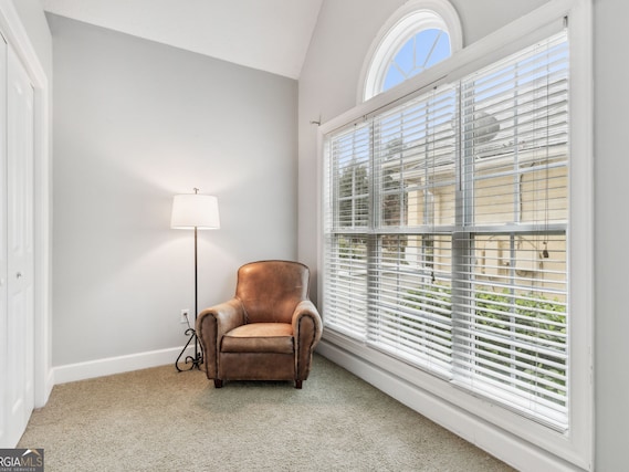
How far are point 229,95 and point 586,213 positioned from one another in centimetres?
302

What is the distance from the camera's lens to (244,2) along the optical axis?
3.18 metres

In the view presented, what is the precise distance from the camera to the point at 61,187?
2763 mm

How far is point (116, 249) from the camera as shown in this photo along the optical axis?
297 centimetres

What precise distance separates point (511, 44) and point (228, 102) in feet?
8.14

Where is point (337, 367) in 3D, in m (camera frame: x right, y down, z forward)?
(0.20, 1.09, 3.00)

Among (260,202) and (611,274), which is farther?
(260,202)

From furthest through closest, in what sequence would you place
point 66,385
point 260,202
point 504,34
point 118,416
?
point 260,202, point 66,385, point 118,416, point 504,34

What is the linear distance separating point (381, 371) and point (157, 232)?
214cm

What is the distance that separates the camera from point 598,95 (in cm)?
138

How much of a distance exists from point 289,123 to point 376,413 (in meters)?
2.78

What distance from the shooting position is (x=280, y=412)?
7.45 ft

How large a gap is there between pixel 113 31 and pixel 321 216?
2.23 meters

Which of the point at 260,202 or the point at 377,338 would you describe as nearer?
the point at 377,338

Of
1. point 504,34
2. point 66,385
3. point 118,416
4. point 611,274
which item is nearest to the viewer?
point 611,274

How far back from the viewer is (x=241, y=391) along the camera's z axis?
8.43 feet

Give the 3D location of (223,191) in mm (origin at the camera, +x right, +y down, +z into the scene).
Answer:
(-840, -412, 3410)

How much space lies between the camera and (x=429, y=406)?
7.00 feet

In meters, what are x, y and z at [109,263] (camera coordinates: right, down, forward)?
(-1.63, 0.22, 2.95)

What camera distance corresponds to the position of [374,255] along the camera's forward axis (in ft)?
8.93

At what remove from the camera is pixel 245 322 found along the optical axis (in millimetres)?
3054

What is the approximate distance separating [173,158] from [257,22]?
1443 millimetres

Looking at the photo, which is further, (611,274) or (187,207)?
(187,207)
